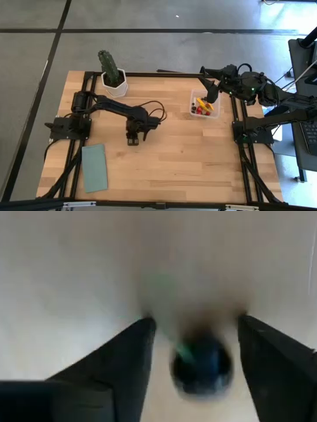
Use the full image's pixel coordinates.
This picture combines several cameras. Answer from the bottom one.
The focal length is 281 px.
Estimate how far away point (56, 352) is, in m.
0.118
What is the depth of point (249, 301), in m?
0.108
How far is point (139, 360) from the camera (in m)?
0.078
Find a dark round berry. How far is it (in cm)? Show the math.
Pixel: (201, 364)
Edges: (172, 373), (229, 355)
Size in pixels = sqrt((229 - 172)**2 + (373 - 355)**2) = 60 px
Physical size ~ 2.7 cm
Distance = focal length * physical size / size in pixels = 281 * 2.7 / 60 = 12.6 cm
